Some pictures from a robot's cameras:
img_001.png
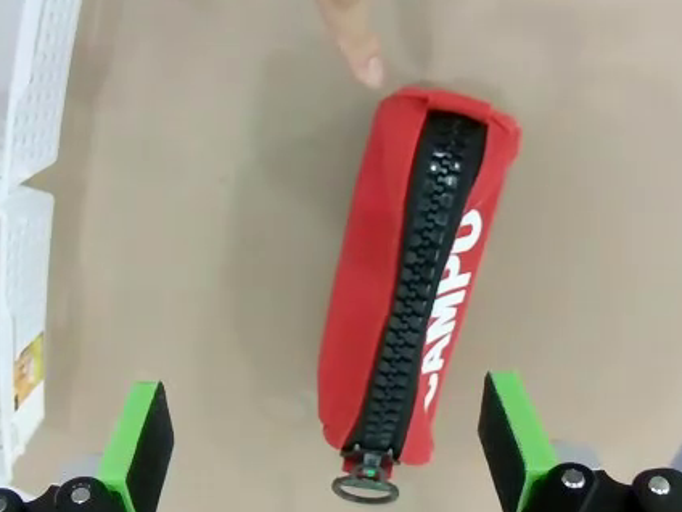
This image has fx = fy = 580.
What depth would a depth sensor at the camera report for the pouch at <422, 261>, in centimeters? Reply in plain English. About 24.8 cm.
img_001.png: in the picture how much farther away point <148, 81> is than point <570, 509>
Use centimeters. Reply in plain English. 24.3 cm.
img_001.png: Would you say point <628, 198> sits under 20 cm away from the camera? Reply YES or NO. NO.
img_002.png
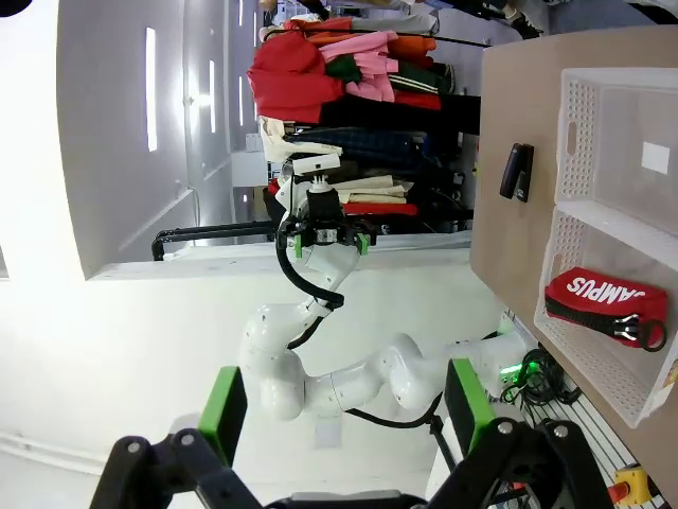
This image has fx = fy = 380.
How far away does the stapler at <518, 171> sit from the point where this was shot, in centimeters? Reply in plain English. Looks like 69.6 cm.
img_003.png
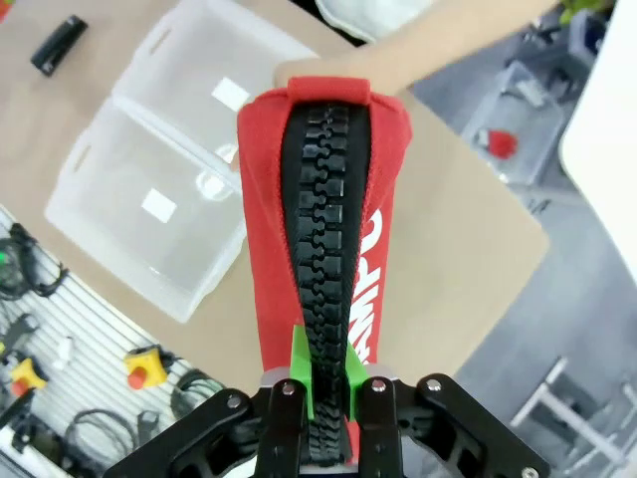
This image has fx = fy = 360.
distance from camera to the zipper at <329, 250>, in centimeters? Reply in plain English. 10.0 cm from the camera.
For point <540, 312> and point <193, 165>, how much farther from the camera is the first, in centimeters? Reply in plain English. Close to 114.1 cm.
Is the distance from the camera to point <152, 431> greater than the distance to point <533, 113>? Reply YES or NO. NO.
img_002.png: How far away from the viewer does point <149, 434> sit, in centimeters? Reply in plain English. It's roughly 224.2 cm from the lens.
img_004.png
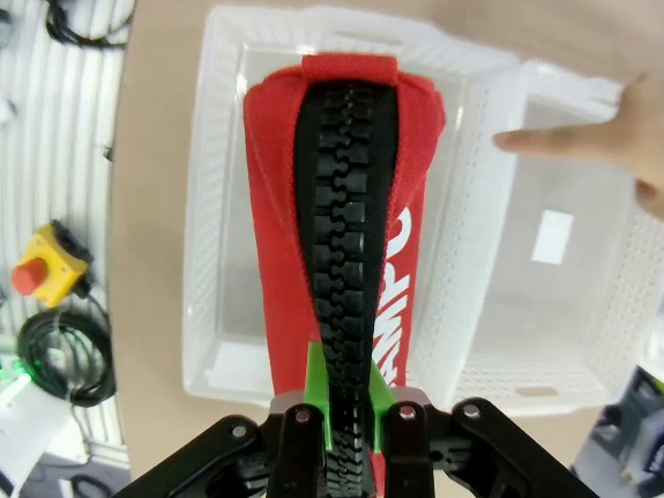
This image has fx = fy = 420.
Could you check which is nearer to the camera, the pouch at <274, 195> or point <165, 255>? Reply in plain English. The pouch at <274, 195> is nearer.
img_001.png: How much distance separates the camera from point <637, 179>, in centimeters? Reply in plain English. 32.8 cm.
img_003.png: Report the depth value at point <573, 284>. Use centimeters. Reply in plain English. It's 167.6 cm away.
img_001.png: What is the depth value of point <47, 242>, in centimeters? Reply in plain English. I'd say 36.5 cm.
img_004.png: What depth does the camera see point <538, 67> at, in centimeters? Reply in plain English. Around 25.1 cm.
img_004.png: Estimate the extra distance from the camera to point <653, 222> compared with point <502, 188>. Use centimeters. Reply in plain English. Around 5.3 cm, I think.
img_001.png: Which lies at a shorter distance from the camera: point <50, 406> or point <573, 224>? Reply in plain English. Going with point <573, 224>.
